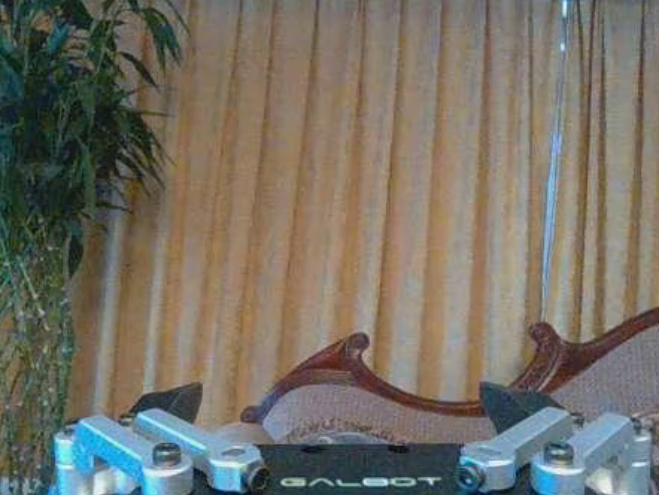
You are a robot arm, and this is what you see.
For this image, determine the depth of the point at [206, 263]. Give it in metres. 2.36
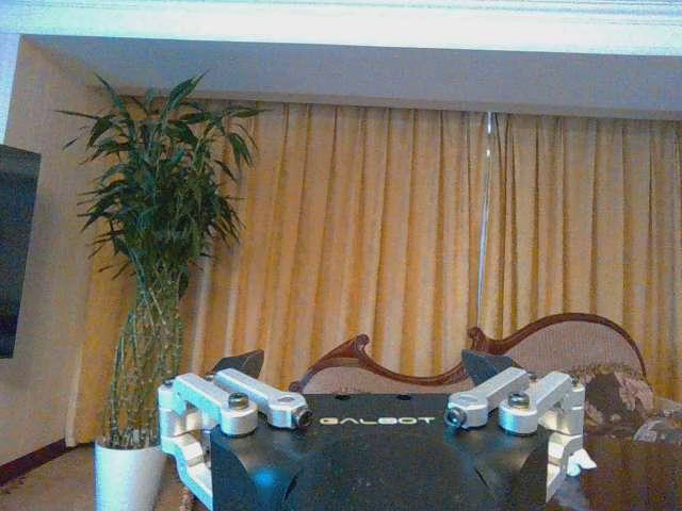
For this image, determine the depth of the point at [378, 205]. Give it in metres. 2.65
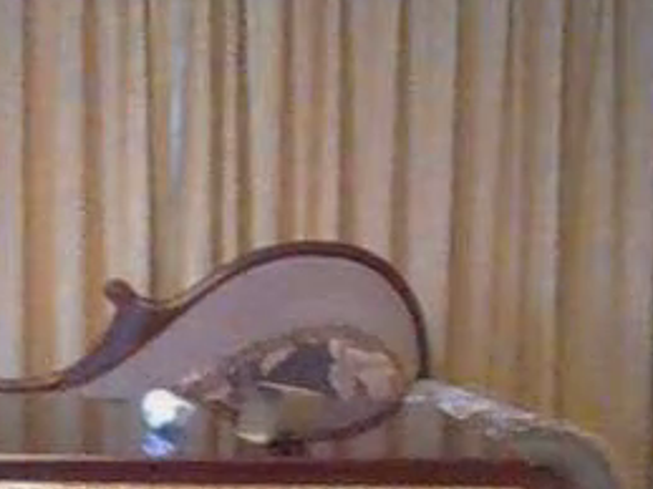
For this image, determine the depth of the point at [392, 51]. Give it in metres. 3.19
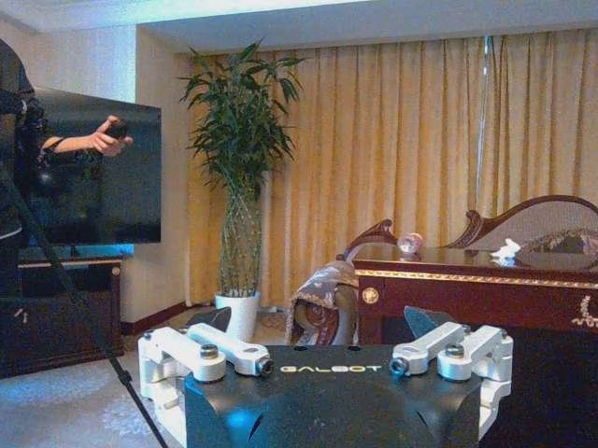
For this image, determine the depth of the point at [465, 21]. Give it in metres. 2.56
